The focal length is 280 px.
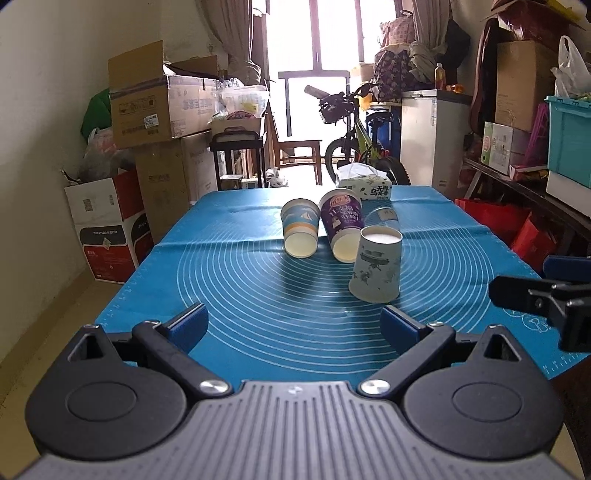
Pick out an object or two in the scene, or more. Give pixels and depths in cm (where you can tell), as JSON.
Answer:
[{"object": "blue mat", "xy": [259, 295], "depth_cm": 34.5}, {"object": "bicycle", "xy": [355, 140]}, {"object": "tissue box", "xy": [364, 185], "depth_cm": 62.9}]

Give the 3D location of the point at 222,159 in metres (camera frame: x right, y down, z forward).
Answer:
(-0.353, -0.393, 1.237)

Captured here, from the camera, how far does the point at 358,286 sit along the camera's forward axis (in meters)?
0.327

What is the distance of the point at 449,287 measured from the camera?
333 millimetres

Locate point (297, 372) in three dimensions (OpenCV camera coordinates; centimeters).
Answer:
(0.1, 12.2, 23.8)

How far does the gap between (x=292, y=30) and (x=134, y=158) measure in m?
2.686

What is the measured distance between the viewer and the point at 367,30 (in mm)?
2435

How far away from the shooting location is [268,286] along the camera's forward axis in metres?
0.364

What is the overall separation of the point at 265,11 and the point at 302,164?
6.841ft

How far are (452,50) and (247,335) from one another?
2.252 meters

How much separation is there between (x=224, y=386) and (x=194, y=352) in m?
0.232

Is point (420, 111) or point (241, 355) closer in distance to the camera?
point (241, 355)

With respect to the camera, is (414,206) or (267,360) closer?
(267,360)

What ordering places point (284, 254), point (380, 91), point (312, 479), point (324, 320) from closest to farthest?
point (312, 479) → point (324, 320) → point (284, 254) → point (380, 91)

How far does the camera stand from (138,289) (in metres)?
0.356

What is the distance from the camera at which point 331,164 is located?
1970mm

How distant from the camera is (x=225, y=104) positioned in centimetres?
94.4

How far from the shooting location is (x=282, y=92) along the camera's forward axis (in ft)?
9.291
